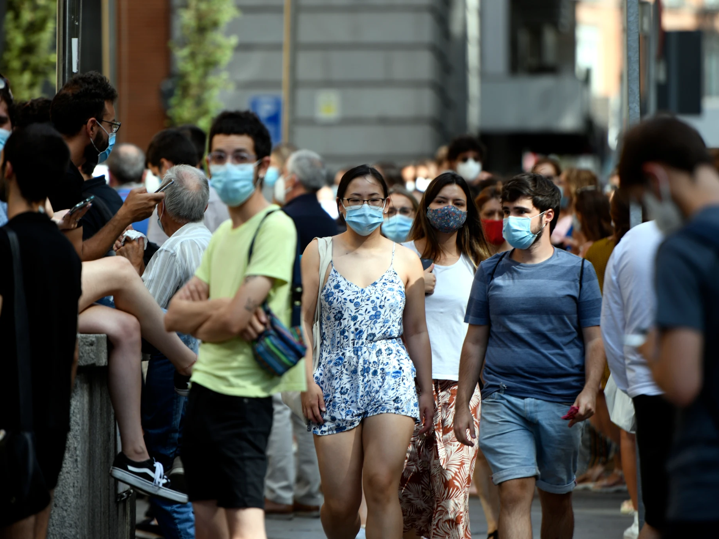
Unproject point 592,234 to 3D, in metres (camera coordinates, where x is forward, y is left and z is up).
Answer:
(17.87, -1.70, 0.25)

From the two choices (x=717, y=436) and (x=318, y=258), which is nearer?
(x=717, y=436)

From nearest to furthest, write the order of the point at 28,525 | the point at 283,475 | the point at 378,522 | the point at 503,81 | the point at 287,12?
the point at 28,525 → the point at 378,522 → the point at 283,475 → the point at 287,12 → the point at 503,81

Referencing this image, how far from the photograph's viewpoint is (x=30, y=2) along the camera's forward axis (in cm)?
3690

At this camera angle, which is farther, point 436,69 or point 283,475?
point 436,69

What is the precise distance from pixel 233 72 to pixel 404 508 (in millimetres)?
28531

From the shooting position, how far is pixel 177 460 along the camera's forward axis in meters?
14.8

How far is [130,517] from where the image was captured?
46.6 ft

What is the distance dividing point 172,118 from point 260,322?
1210 inches

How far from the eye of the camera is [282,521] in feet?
56.2

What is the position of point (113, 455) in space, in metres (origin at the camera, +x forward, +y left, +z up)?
(13.32, 1.33, -1.01)

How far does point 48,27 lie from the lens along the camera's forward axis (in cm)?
3693

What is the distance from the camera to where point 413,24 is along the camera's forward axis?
41.6m

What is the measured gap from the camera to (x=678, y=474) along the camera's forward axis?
671 centimetres

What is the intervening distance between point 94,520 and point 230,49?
1087 inches

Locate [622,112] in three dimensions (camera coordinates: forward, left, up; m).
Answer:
(18.45, -1.98, 1.18)

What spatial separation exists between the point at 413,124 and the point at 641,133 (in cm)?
3494

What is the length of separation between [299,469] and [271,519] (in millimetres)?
706

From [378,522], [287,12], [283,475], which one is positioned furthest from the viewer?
[287,12]

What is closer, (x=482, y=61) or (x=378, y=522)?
(x=378, y=522)

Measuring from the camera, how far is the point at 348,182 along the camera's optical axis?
12727 mm

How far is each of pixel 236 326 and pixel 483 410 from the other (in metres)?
4.11

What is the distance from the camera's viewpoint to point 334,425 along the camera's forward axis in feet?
39.1
